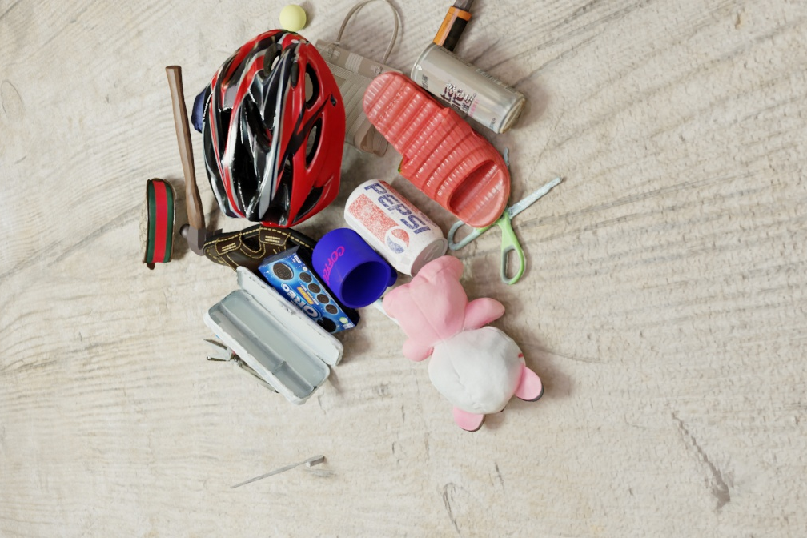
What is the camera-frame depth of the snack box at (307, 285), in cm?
108.3
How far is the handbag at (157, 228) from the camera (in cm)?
135.4
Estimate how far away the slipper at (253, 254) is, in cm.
115.2
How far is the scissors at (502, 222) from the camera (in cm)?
92.4
